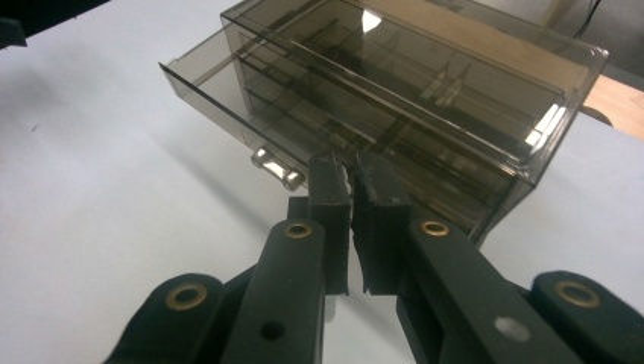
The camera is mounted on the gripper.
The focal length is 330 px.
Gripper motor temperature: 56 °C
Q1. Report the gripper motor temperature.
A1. The gripper motor temperature is 56 °C.

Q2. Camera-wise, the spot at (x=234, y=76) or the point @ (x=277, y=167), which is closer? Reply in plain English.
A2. That's the point @ (x=277, y=167).

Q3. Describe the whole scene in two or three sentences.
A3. A dark robotic gripper with its fingers close together reaches toward a smoky, see-through plastic container with an open drawer. The container sits on a white surface, and a wood-toned surface is visible behind it.

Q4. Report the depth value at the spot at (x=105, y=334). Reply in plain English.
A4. Somewhere near 225 millimeters.

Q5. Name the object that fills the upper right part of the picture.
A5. A smoky transparent plastic drawer box

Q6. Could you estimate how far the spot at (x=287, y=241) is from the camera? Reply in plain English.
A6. Depth: 71 millimeters.

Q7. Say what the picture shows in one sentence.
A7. The picture shows a black gripper in front of a tinted clear plastic box with a drawer pulled open on a white surface.

